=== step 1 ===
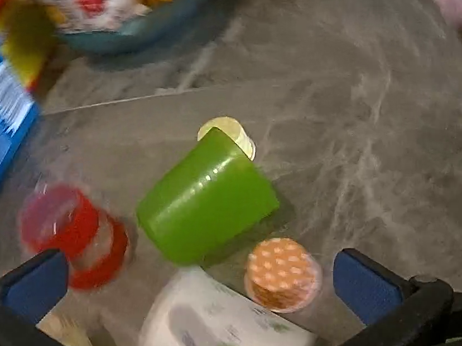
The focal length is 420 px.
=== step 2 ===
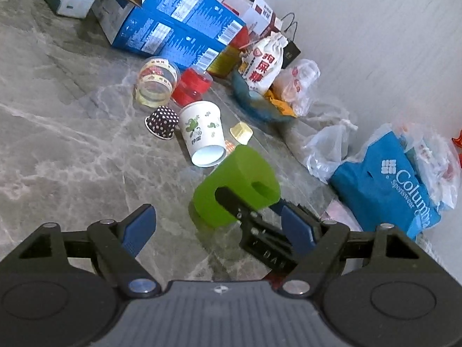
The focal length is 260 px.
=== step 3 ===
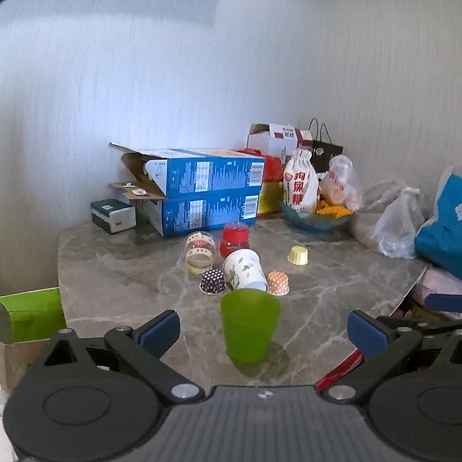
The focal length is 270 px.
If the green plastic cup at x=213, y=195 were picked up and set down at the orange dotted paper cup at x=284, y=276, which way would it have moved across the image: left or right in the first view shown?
right
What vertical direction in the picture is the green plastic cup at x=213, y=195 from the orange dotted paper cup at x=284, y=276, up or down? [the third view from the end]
up
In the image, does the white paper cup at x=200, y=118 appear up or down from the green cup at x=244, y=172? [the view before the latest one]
up
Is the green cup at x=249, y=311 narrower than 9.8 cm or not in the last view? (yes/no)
Yes
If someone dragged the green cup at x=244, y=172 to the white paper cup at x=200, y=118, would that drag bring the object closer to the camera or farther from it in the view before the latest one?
farther
